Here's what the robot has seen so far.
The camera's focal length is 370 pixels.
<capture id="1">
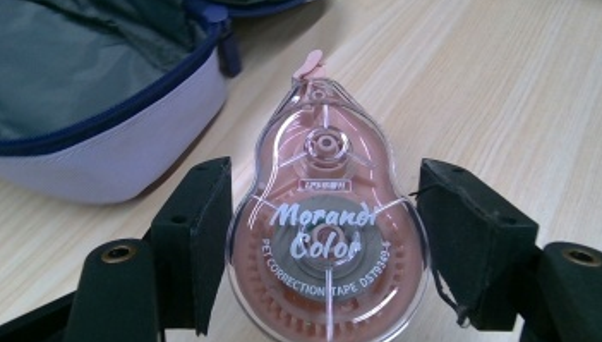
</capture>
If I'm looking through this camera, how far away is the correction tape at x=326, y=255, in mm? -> 75
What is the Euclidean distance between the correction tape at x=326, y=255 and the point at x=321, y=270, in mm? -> 3
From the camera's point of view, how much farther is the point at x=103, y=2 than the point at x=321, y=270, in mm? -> 150
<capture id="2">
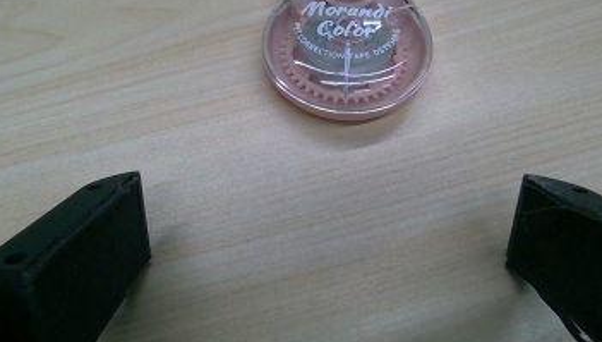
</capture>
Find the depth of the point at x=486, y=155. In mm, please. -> 110
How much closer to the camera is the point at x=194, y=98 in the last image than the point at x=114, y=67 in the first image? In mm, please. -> 86
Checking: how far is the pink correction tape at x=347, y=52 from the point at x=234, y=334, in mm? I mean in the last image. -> 81
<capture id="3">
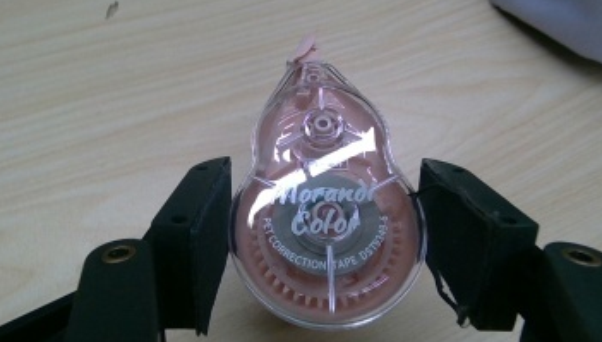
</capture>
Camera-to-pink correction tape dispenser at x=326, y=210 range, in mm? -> 79
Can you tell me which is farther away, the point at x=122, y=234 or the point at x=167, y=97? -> point at x=167, y=97
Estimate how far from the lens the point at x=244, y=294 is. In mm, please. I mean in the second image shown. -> 93
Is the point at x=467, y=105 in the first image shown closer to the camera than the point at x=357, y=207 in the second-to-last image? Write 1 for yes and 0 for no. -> 0
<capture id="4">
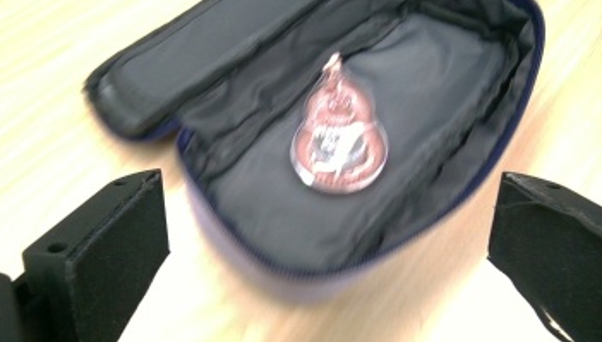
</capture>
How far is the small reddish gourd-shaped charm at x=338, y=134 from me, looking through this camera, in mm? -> 218
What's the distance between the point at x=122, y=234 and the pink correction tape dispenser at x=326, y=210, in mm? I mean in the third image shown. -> 100
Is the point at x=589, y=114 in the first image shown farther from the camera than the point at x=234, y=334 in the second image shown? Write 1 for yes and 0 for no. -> 1
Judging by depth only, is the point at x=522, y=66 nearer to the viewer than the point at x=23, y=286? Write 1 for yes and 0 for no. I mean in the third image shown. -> 0
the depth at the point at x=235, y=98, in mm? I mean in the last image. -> 226
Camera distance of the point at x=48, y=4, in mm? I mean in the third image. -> 218
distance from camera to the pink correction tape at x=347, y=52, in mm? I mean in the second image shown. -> 107
